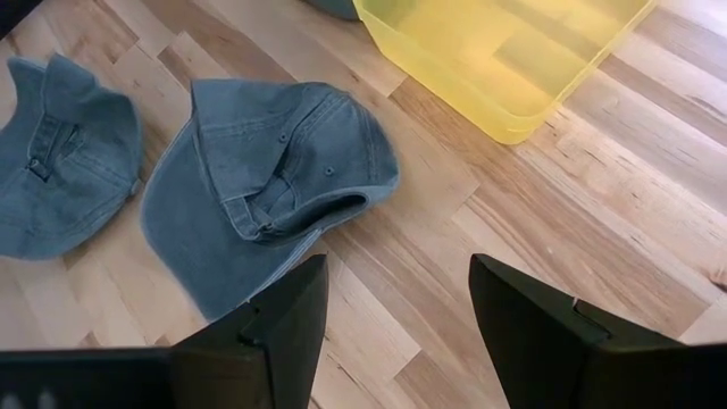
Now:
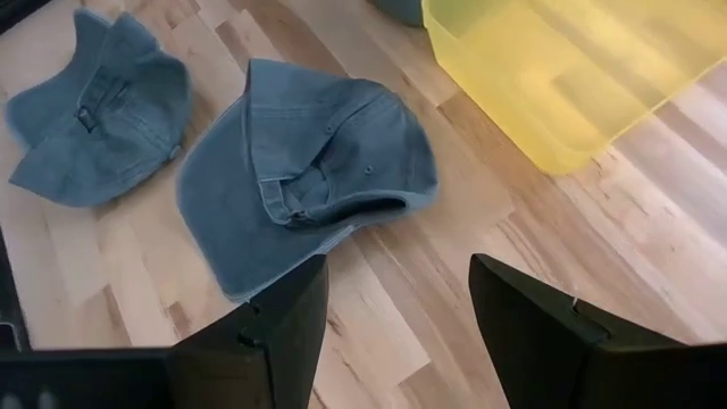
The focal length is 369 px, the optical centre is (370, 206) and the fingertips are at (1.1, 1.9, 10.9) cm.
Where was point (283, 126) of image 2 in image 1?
[238, 143]
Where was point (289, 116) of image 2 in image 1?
[241, 132]
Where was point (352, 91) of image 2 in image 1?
[301, 96]
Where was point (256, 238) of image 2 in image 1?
[228, 258]
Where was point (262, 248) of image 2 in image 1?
[237, 267]
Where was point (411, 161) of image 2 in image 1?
[370, 155]
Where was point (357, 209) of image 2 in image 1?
[324, 212]
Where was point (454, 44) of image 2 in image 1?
[394, 34]
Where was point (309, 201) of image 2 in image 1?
[276, 212]
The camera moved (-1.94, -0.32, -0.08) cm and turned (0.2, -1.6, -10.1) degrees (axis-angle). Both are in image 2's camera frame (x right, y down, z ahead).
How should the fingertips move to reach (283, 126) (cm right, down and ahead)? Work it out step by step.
Same point in image 1: (238, 143)
Lens distortion: small
With the camera's turn undone = (238, 143) rotated by (-0.2, 1.6, 10.1) degrees = (262, 124)
Parallax in x = 262 − 283 = -21 px
Pixels from centre = 262 − 370 = -108 px
Depth = (focal length × move right − pixels from centre × move ahead) ÷ parallax = (369 × (-1.94) − (-108) × (-0.08)) ÷ (-21) = (-715.86 − 8.64) ÷ (-21) = -724.5 ÷ (-21) = 34.5 cm
Right of the camera = (x − centre x) × depth ÷ focal length = (283 − 370) × 34.5 ÷ 369 = -8.1 cm
Down from the camera = (y − centre y) × depth ÷ focal length = (126 − 206) × 34.5 ÷ 369 = -7.5 cm
From the fingertips = (right, down, depth) − fingertips = (-8.1, -7.5, 34.5) − (1.1, 1.9, 10.9) = (-9.2, -9.4, 23.6) cm
Between the fingers? no
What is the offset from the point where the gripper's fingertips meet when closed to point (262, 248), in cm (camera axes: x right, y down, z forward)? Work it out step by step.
Same point in image 1: (237, 267)
Lens distortion: small
With the camera's turn undone = (237, 267) rotated by (-0.2, 1.6, 10.1) degrees = (240, 245)
Parallax in x = 240 − 262 = -22 px
Pixels from centre = 240 − 370 = -130 px
Depth = (focal length × move right − pixels from centre × move ahead) ÷ parallax = (369 × (-1.94) − (-130) × (-0.08)) ÷ (-22) = (-715.86 − 10.4) ÷ (-22) = -726.26 ÷ (-22) = 33.0 cm
Right of the camera = (x − centre x) × depth ÷ focal length = (262 − 370) × 33.0 ÷ 369 = -9.7 cm
Down from the camera = (y − centre y) × depth ÷ focal length = (248 − 206) × 33.0 ÷ 369 = 3.8 cm
From the fingertips = (right, down, depth) − fingertips = (-9.7, 3.8, 33.0) − (1.1, 1.9, 10.9) = (-10.8, 1.9, 22.1) cm
Between the fingers? no
